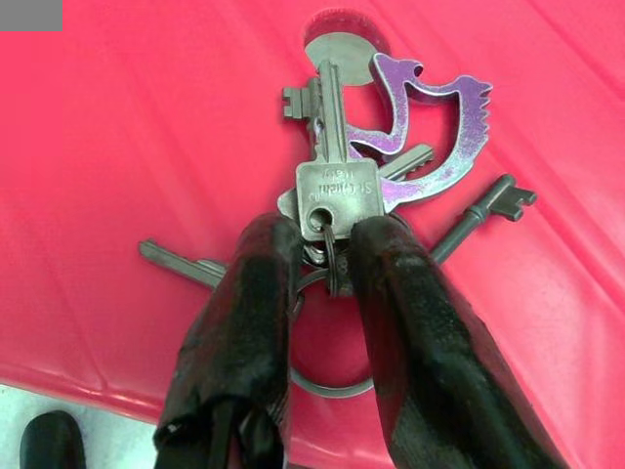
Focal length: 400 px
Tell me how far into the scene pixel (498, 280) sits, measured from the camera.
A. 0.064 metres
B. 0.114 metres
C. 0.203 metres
B. 0.114 metres
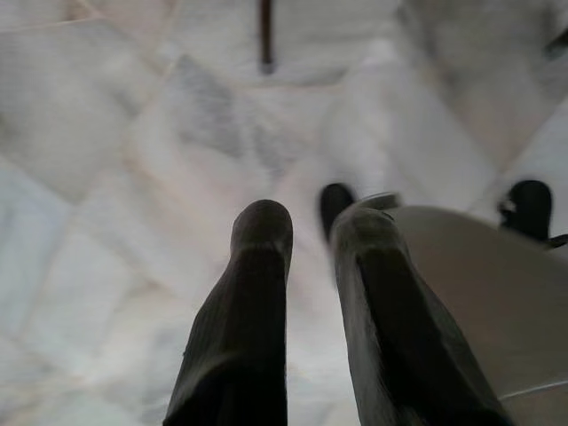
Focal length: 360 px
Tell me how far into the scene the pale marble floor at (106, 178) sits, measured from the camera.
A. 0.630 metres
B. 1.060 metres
A. 0.630 metres
